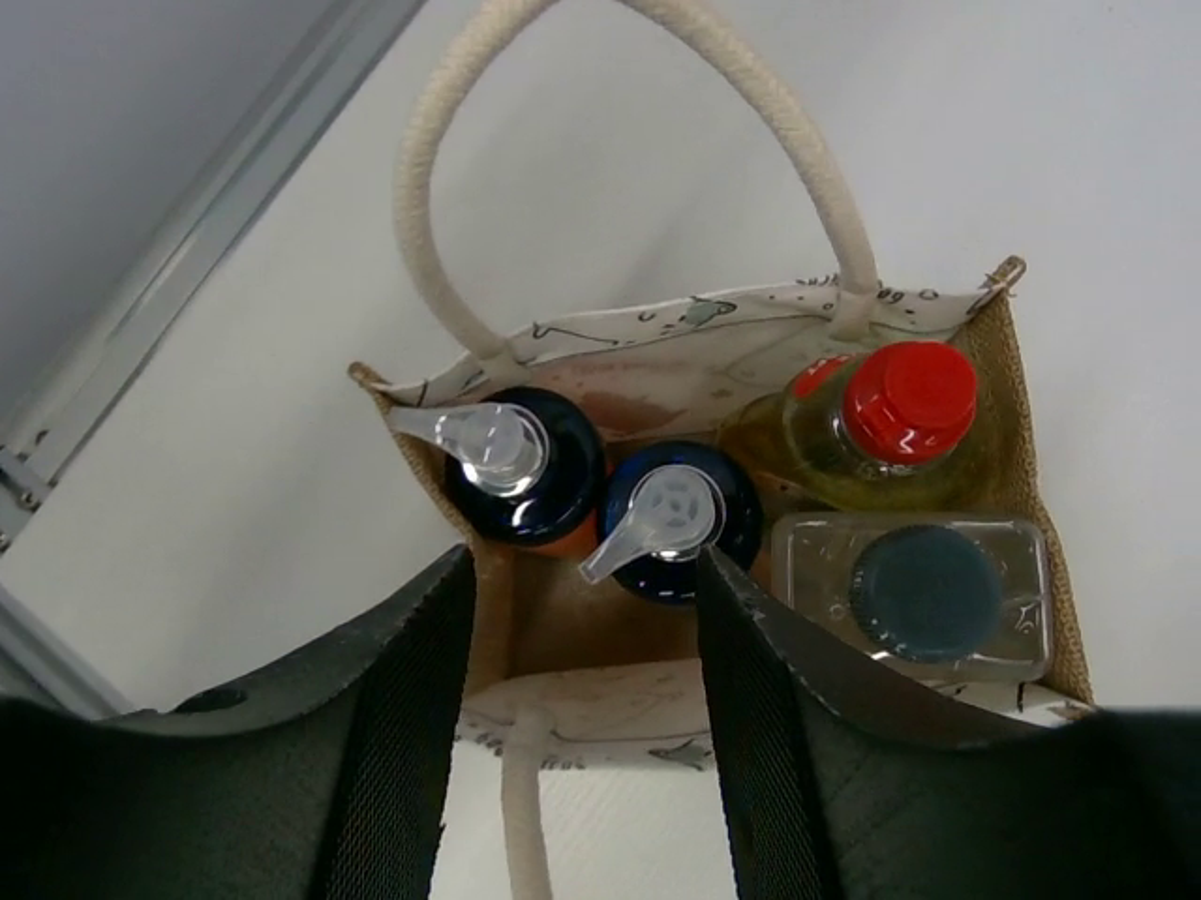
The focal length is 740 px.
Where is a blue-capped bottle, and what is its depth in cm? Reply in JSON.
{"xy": [678, 497], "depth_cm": 19.6}
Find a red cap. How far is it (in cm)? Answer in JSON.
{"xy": [911, 394], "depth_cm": 16.9}
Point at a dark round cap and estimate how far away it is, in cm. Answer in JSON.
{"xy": [924, 582], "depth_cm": 18.3}
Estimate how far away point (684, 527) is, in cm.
19.5
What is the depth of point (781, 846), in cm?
8.1
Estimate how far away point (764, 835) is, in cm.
8.8
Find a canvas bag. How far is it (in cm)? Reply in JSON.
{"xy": [648, 370], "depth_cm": 28.1}
